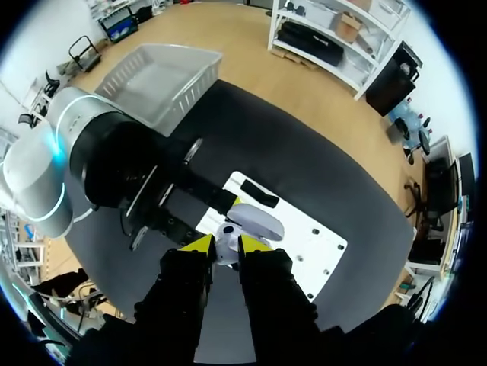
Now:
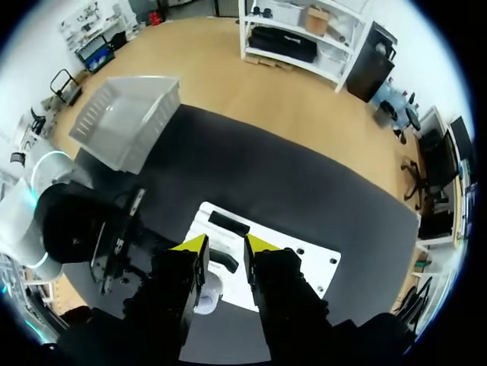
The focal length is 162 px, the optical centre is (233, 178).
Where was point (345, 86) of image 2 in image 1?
[364, 96]
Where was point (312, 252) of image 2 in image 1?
[324, 235]
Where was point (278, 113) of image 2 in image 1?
[297, 109]
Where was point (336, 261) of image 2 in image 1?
[343, 247]
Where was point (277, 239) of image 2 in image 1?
[296, 217]
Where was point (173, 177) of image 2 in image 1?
[206, 144]
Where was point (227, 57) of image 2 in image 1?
[253, 46]
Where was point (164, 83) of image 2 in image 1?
[207, 56]
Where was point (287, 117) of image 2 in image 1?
[304, 114]
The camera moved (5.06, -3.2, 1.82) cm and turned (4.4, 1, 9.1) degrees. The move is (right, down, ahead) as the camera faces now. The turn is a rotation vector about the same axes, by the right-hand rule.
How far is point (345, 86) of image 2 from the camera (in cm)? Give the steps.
Same point in image 1: (364, 96)
Lens distortion: too large to triangulate
Depth by eye ≈ 136.3 cm
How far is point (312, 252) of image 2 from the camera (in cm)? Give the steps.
Same point in image 1: (324, 235)
Lens distortion: too large to triangulate
Depth by eye ≈ 25.0 cm
